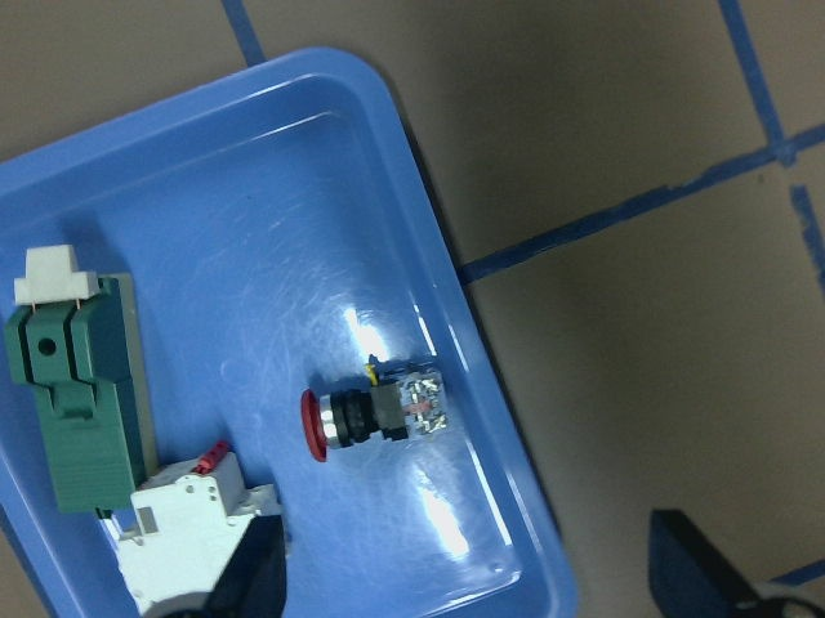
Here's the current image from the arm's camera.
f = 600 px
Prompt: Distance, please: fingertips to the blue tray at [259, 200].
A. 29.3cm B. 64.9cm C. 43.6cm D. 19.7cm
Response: D

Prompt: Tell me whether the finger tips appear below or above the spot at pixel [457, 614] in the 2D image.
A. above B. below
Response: A

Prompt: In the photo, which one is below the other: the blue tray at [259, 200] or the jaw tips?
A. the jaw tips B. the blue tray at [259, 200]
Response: A

